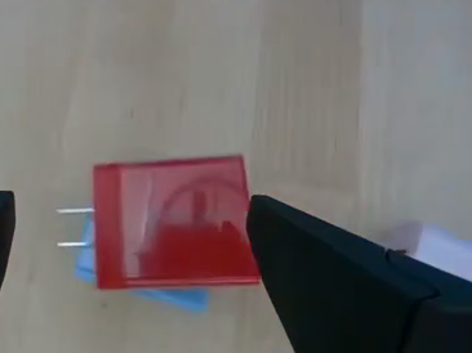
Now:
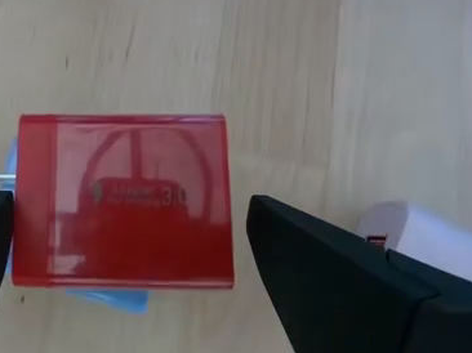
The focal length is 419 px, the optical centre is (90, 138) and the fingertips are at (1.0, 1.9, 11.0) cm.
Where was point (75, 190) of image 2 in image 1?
[137, 216]
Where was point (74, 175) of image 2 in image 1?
[135, 206]
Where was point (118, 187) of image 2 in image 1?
[168, 213]
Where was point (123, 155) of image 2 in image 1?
[170, 189]
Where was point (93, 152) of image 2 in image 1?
[148, 188]
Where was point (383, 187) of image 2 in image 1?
[406, 209]
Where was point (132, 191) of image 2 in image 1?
[179, 215]
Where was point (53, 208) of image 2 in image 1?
[121, 230]
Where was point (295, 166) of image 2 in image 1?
[329, 193]
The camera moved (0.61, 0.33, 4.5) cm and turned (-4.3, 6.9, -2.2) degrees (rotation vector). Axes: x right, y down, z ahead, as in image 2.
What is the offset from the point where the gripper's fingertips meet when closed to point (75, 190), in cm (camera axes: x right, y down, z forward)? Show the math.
In image 1: (137, 216)
Lens distortion: small
Corrected for the turn = (137, 216) rotated by (4.3, -6.9, 2.2) degrees = (84, 184)
Parallax in x = 84 − 75 = 9 px, too small to triangulate
Depth ≈ 10.6 cm
Right of the camera = (x − centre x) × depth ÷ focal length = (75 − 90) × 10.6 ÷ 419 = -0.4 cm
Down from the camera = (y − centre y) × depth ÷ focal length = (190 − 138) × 10.6 ÷ 419 = 1.3 cm
Offset = (right, down, depth) − fingertips = (-0.4, 1.3, 10.6) − (1.0, 1.9, 11.0) = (-1.4, -0.6, -0.4) cm
Would closing now pinch that exact spot? yes
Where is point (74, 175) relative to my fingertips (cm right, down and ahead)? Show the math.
In image 1: (135, 206)
Lens distortion: small
Corrected for the turn = (135, 206) rotated by (4.3, -6.9, 2.2) degrees = (82, 174)
Parallax in x = 82 − 74 = 8 px, too small to triangulate
Depth ≈ 10.7 cm
Right of the camera = (x − centre x) × depth ÷ focal length = (74 − 90) × 10.7 ÷ 419 = -0.4 cm
Down from the camera = (y − centre y) × depth ÷ focal length = (175 − 138) × 10.7 ÷ 419 = 0.9 cm
Offset = (right, down, depth) − fingertips = (-0.4, 0.9, 10.7) − (1.0, 1.9, 11.0) = (-1.4, -1.0, -0.3) cm
Would closing now pinch that exact spot? yes
